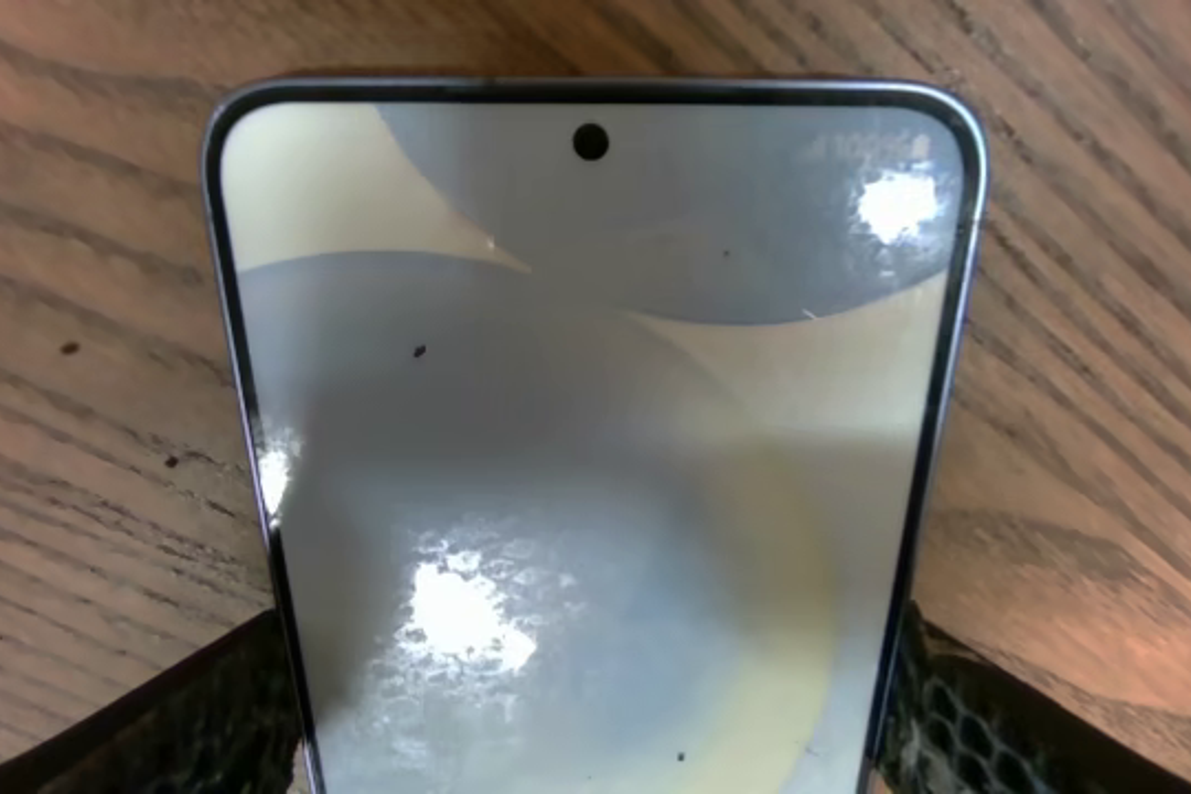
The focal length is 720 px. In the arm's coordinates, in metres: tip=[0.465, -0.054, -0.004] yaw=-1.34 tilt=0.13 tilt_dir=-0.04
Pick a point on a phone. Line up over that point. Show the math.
Phone: at (594, 290)
Going straight down, the gripper lands at: (597, 651)
Offset right in the image ≈ -0.001 m
Offset up in the image ≈ 0.049 m
Image right, in the arm's axes = (cos(yaw), sin(yaw)) = (cos(-1.34), sin(-1.34)) = (0.229, -0.973)
Image up, in the arm's axes = (-sin(yaw), cos(yaw)) = (0.973, 0.229)
Move = offset right × image right + offset up × image up = -0.001 × (0.229, -0.973) + 0.049 × (0.973, 0.229) = (0.047, 0.012) m
Goal = tip + move = (0.465, -0.054) + (0.047, 0.012) = (0.512, -0.042) m
Distance to move = √(0.047² + 0.012²) = 0.049 m
Lined up already (within 0.02 m)? 0.049 ≥ 0.02, so no
